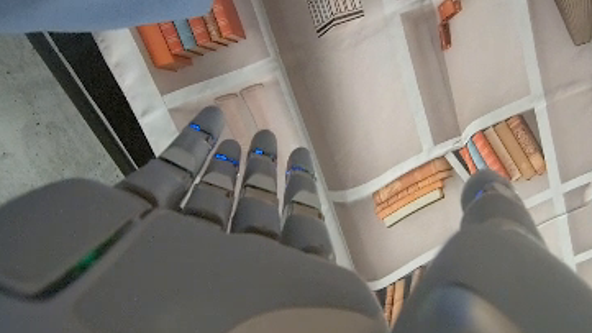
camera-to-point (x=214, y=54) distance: 47.5 centimeters
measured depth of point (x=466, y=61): 49.3 centimeters
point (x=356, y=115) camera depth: 49.1 centimeters
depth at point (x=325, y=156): 51.9 centimeters
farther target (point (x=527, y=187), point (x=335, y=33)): point (x=527, y=187)
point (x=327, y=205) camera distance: 55.3 centimeters
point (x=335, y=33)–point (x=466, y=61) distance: 19.8 centimeters
